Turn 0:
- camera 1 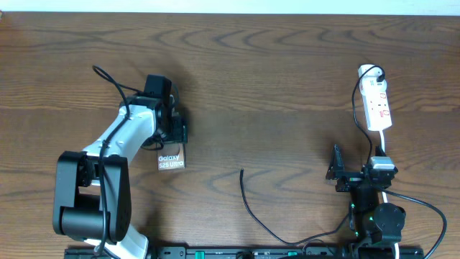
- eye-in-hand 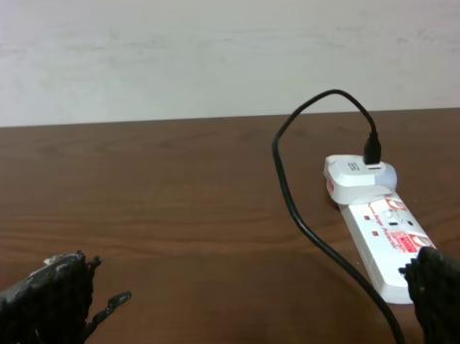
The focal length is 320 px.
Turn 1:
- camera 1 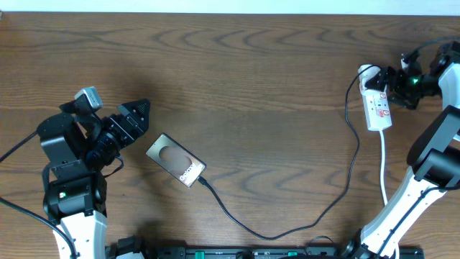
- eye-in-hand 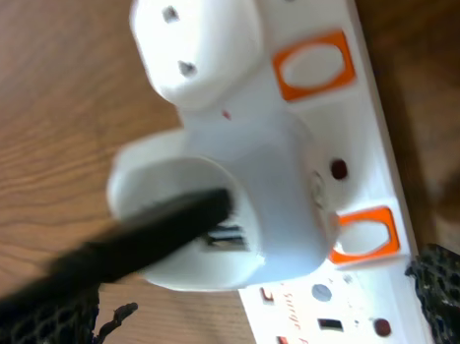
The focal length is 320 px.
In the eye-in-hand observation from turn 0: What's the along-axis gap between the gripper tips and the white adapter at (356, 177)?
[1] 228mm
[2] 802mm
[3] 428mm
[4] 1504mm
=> 1
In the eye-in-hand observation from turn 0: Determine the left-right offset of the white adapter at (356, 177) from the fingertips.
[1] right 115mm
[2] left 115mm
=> 1
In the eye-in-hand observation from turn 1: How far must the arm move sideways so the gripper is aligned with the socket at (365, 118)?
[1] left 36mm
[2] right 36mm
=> 2
